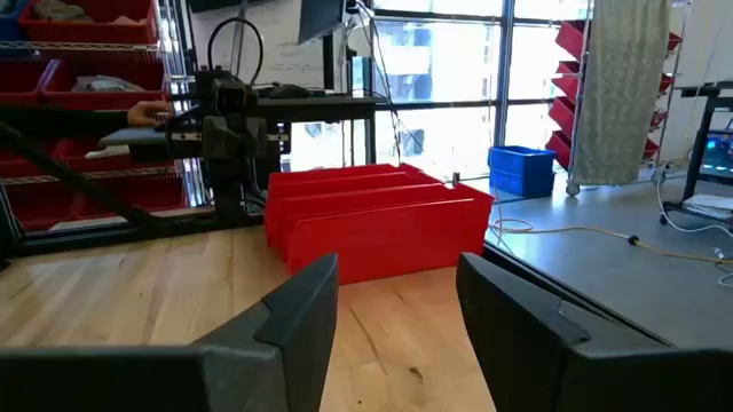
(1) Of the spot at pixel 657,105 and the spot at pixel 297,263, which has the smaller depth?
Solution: the spot at pixel 297,263
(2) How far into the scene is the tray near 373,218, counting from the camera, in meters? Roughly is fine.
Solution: 0.4 metres
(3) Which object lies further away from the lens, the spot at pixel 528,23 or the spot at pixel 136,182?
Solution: the spot at pixel 528,23
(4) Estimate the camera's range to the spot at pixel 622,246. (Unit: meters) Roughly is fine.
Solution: 2.5 metres
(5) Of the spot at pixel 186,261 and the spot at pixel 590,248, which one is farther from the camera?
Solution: the spot at pixel 590,248
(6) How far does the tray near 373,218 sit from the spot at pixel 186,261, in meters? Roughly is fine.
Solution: 0.3 metres
